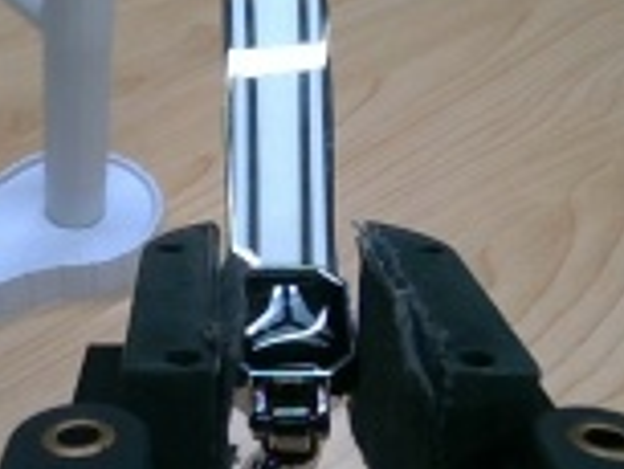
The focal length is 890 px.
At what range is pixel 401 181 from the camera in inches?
13.72

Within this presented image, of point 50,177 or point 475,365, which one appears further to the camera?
point 50,177

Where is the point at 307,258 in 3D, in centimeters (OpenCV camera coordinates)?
(-0.1, 0.3, 11.0)

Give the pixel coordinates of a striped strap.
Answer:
[279,108]

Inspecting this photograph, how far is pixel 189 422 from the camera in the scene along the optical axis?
7.7 centimetres

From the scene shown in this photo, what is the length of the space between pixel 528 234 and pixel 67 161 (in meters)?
0.171

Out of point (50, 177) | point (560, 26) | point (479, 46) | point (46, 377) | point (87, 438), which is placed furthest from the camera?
point (560, 26)

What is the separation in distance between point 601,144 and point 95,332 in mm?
232

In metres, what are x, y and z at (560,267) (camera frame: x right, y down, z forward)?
(0.087, 0.012, 0.328)

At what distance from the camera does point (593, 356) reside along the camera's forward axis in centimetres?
29.9

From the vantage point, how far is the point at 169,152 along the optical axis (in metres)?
0.338

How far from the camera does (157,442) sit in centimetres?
7.7

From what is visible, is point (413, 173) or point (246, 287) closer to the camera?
point (246, 287)

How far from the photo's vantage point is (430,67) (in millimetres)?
411

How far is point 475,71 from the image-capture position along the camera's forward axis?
41.5 cm

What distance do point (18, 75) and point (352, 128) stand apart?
0.140 m

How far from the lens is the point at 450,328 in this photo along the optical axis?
0.083m

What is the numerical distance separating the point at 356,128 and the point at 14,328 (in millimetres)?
168
